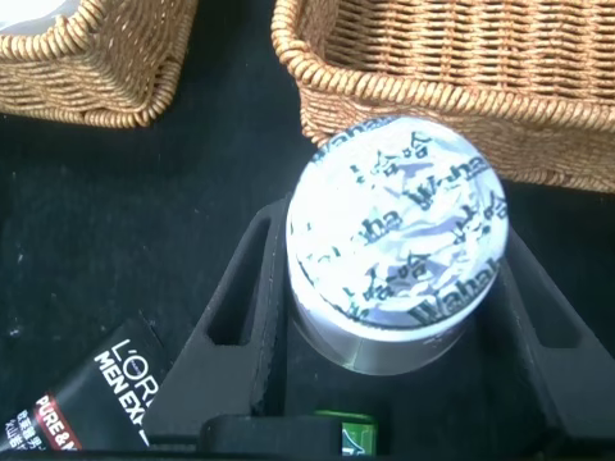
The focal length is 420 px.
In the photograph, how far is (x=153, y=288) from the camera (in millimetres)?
211

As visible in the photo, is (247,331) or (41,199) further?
(41,199)

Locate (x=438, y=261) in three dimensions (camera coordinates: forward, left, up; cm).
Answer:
(8.2, -2.6, -0.6)

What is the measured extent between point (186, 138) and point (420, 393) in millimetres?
171

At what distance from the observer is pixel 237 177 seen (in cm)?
21.5

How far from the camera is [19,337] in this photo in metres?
0.216

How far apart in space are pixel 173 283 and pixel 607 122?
19.4 centimetres

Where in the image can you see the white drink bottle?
[396,243]

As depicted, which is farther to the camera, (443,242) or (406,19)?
(406,19)

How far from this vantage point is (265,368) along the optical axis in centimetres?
7.9

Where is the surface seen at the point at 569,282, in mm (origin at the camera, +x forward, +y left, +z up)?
(183, -122, -24)

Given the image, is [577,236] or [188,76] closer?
[577,236]

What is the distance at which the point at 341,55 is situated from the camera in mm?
213

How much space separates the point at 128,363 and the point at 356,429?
10.8 cm

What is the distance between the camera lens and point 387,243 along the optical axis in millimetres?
83

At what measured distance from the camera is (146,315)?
0.687 feet

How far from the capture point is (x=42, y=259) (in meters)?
0.222

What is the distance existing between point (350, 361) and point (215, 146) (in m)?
0.154
